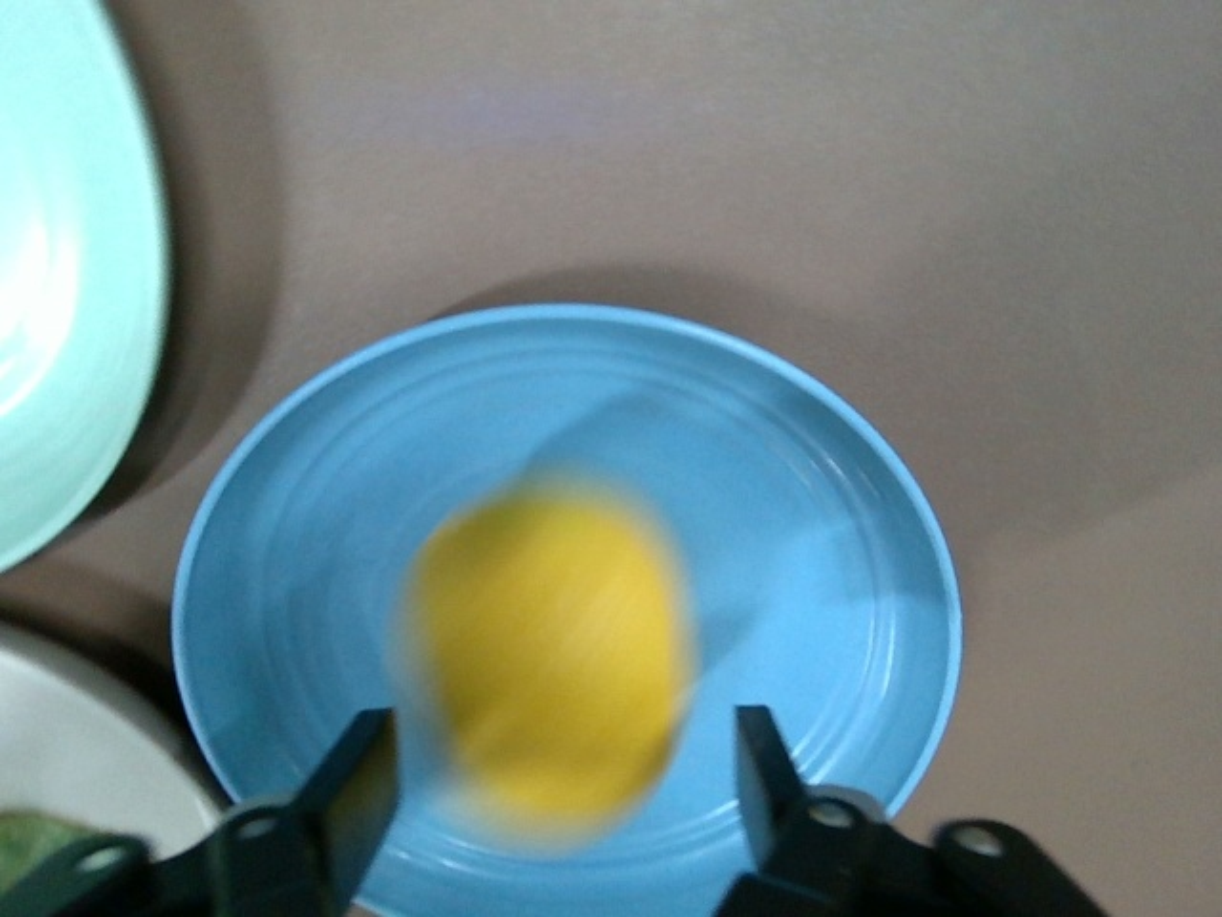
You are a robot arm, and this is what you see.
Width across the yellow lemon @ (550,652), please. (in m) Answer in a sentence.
A grasp on the yellow lemon @ (550,652) requires a jaw opening of about 0.083 meters.
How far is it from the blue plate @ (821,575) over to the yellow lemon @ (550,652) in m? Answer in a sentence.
From the blue plate @ (821,575) to the yellow lemon @ (550,652) it is 0.076 meters.
